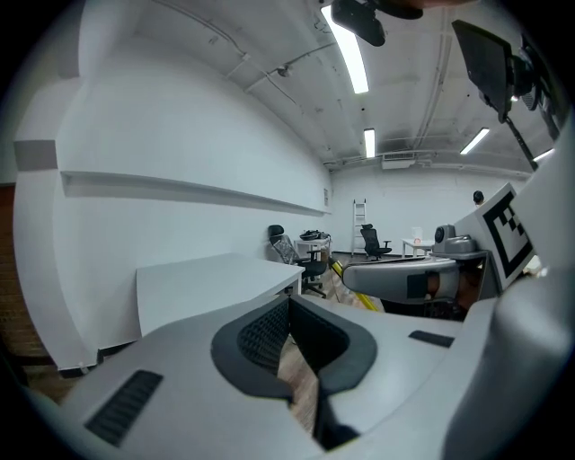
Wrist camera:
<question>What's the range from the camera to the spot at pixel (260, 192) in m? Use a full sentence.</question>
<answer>From the viewpoint of this photo, the spot at pixel (260, 192) is 1.76 m away.</answer>
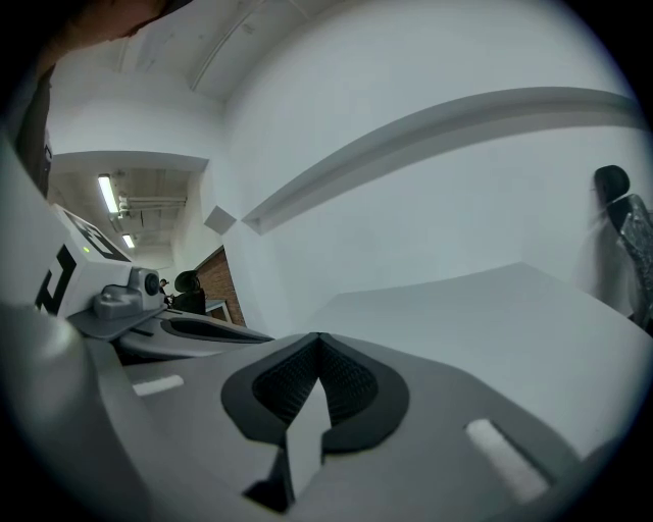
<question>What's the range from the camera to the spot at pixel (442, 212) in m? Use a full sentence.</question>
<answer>From the viewpoint of this photo, the spot at pixel (442, 212) is 0.59 m away.</answer>
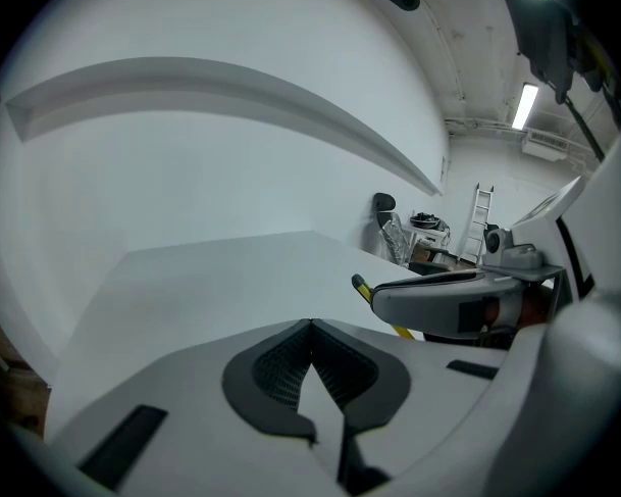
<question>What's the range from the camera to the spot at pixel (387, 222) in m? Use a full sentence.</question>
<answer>From the viewpoint of this photo, the spot at pixel (387, 222) is 1.26 m away.</answer>
